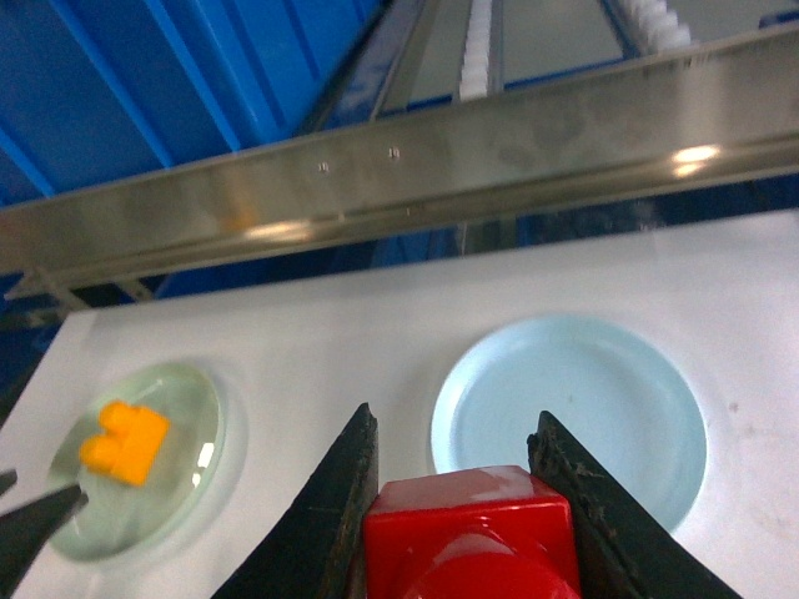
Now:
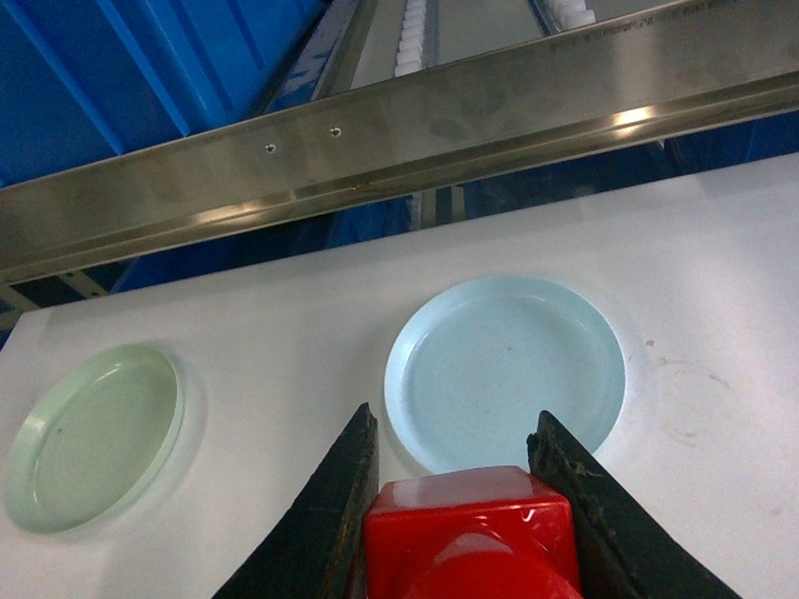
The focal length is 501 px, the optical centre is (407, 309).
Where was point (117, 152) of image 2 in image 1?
[165, 165]
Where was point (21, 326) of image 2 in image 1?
[67, 327]
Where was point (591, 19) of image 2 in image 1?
[685, 37]
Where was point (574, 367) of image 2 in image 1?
[645, 427]
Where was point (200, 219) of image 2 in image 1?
[246, 235]
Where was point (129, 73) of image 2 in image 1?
[182, 87]
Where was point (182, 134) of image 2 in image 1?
[231, 148]
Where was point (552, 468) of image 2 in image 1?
on the gripper
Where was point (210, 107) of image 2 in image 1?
[261, 121]
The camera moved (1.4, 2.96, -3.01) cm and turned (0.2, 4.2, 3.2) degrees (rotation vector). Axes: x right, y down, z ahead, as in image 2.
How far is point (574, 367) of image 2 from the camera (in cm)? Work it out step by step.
In image 1: (645, 427)
Lens distortion: small
With the camera's turn undone = (645, 427) rotated by (-0.2, -4.2, -3.2) degrees = (608, 413)
Disparity in y = 413 - 367 = 46 px
Pixels from centre = 413 - 309 = 104 px
Depth = (focal length · move down - pixels from centre · move ahead) / disparity = (501 · 2.96 - 104 · (-3.01)) / 46 = (1482.96 - (-313.04)) / 46 = 1796 / 46 = 39.0 cm
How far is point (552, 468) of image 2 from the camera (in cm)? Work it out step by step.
In image 1: it moves with the camera, so can't triangulate
Depth ≈ 8.2 cm
